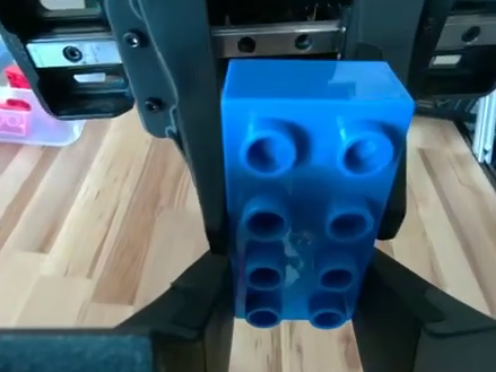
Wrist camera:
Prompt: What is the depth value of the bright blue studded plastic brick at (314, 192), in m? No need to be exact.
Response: 0.07 metres.

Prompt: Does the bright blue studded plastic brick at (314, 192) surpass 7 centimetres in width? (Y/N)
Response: N.

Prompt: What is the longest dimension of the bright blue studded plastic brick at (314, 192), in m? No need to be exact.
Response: 0.06 metres.

